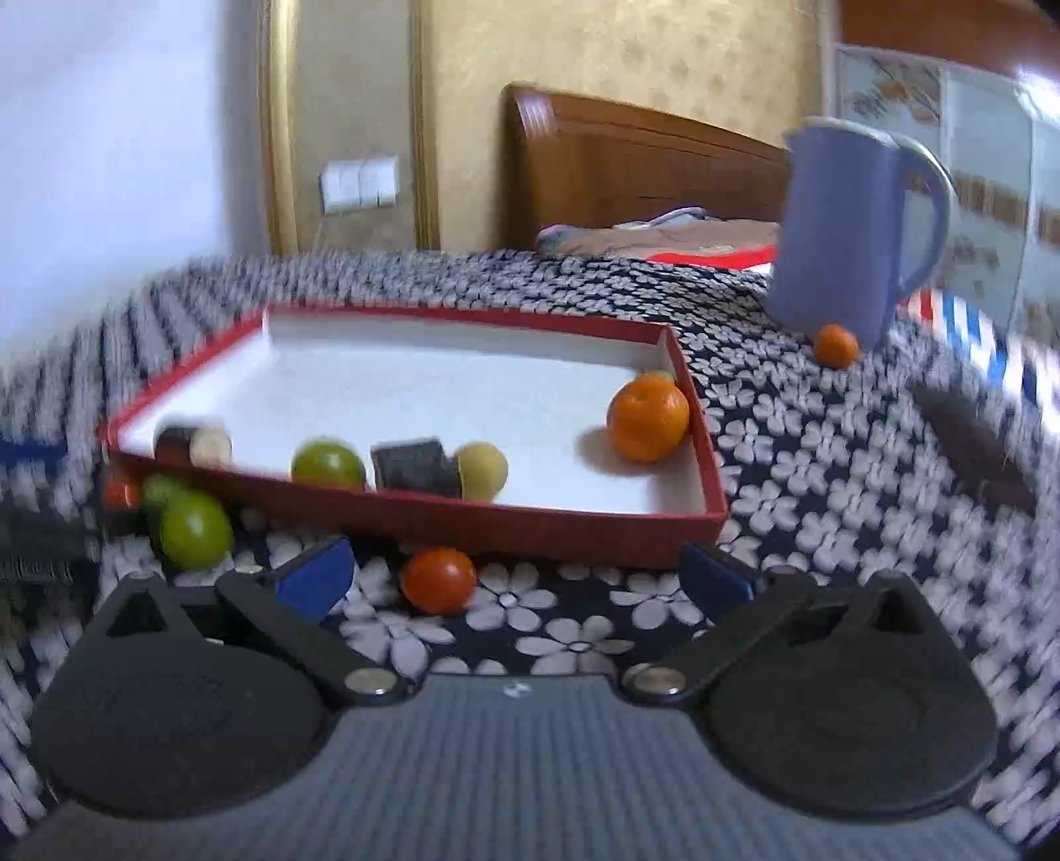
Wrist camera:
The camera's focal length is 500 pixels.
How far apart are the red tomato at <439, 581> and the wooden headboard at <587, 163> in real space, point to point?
1.353 m.
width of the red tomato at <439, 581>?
0.026 m.
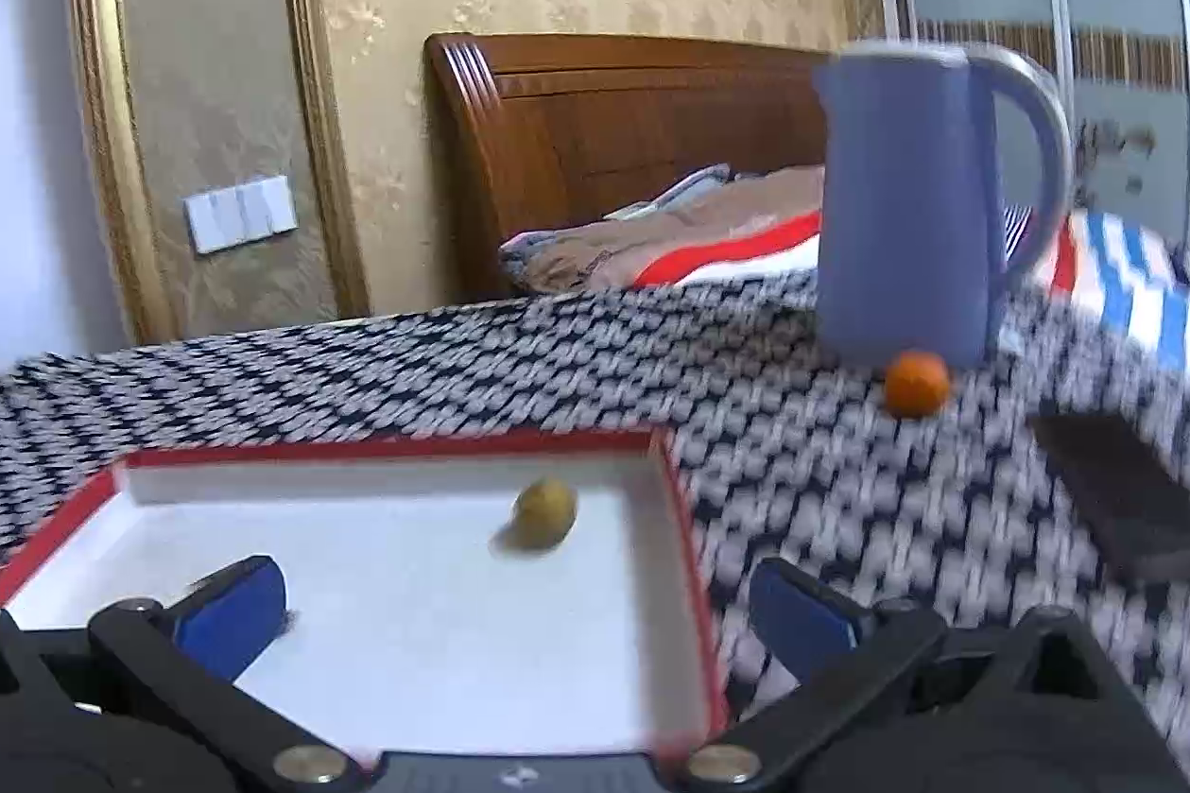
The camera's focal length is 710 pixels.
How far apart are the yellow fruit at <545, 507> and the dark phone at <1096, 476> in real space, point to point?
0.301 m.
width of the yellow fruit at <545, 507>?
0.028 m.
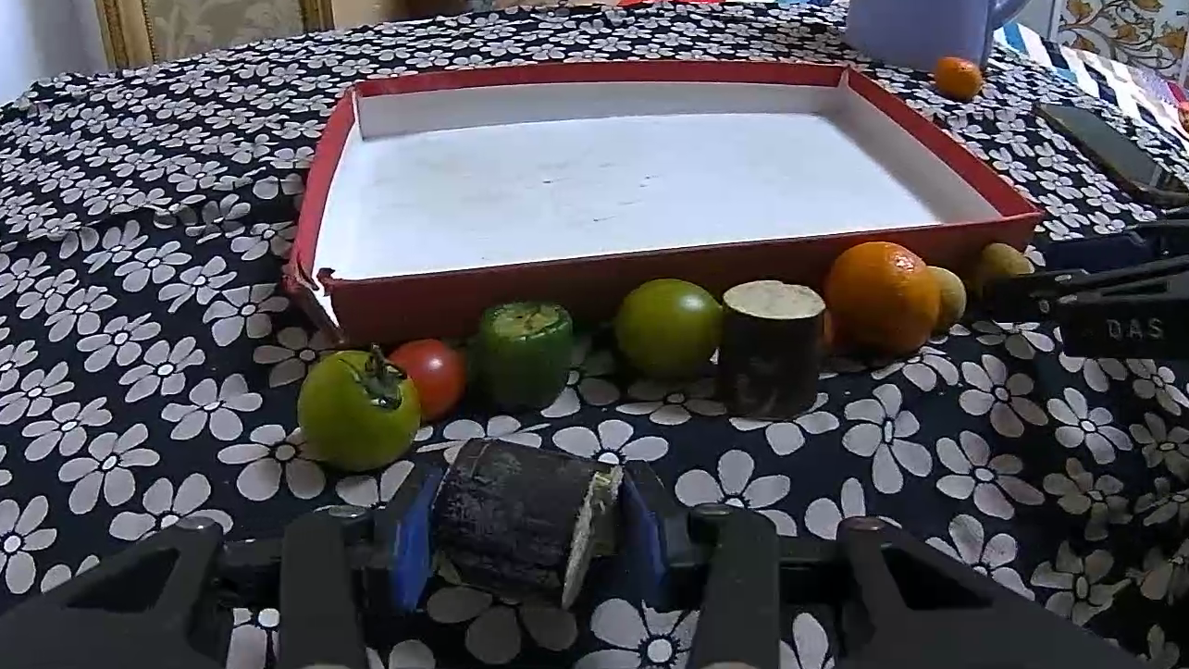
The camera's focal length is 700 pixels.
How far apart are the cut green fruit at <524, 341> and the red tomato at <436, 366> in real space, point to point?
0.028 m.
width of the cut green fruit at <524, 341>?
0.031 m.
